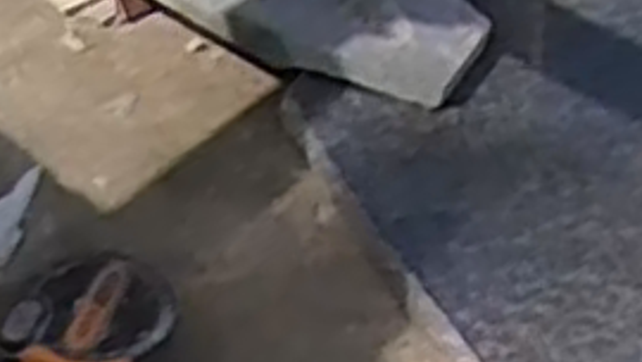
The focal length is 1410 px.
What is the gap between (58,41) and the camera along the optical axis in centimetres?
76.4

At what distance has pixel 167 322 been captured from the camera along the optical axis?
1.955 feet

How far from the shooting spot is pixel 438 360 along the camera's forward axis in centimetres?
66.2

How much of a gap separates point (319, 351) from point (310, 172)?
0.11 m

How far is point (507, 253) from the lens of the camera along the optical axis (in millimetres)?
687

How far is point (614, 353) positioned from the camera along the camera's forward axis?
0.66 metres

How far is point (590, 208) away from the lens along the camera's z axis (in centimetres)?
72.2

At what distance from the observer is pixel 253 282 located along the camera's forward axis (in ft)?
2.19

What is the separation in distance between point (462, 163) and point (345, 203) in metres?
0.06

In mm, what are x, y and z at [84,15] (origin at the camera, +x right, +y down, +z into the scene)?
(-130, -91, 777)

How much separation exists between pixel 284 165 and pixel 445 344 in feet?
0.44

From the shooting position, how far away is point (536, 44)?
2.605 feet

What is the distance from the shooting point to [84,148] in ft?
2.34

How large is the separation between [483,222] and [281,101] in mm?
130

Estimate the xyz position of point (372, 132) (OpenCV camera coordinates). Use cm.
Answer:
(2.6, -2.5, 72.5)

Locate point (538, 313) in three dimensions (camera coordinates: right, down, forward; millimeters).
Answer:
(102, 62, 669)

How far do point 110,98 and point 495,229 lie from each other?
21.2cm
